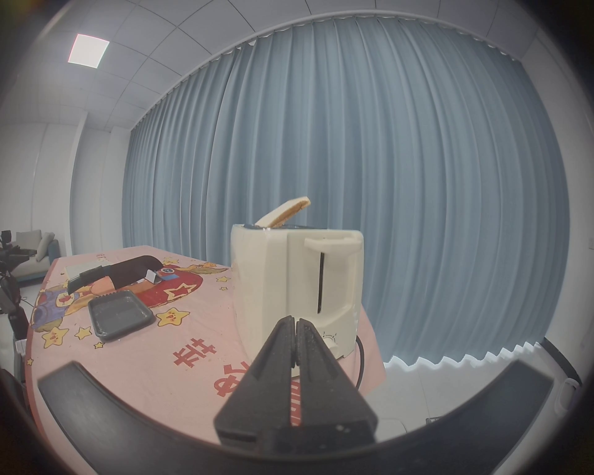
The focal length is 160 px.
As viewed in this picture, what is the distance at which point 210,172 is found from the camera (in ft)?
3.686

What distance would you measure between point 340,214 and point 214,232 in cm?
94.1

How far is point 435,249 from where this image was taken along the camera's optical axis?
718 mm

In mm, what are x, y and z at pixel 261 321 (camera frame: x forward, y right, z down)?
(125, -30, 72)

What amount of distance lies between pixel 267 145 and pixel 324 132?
0.387 metres

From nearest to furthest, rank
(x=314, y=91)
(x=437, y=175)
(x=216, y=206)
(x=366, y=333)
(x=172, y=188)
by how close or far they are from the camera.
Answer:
(x=366, y=333) < (x=437, y=175) < (x=314, y=91) < (x=216, y=206) < (x=172, y=188)

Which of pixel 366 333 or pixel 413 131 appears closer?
pixel 366 333

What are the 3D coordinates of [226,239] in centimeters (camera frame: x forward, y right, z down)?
(116.1, -52.5, 1.6)

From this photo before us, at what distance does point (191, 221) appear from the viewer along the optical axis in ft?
4.213

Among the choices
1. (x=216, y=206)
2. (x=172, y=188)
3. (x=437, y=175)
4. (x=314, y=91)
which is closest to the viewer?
(x=437, y=175)

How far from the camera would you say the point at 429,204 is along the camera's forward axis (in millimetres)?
713

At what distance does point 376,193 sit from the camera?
2.674 feet

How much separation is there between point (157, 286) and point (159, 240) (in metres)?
1.833

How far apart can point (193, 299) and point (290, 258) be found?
0.295m

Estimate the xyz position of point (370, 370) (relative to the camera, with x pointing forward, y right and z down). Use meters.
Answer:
(0.270, 0.163, 0.291)

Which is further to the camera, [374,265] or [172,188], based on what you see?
[172,188]

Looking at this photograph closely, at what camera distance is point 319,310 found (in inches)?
5.76

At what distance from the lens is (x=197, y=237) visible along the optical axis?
127.0cm

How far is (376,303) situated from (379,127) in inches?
40.33

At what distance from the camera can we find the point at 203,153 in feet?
3.884

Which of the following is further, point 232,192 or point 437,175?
point 232,192

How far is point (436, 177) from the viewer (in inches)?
26.93

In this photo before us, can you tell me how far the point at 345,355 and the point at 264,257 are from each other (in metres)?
0.169
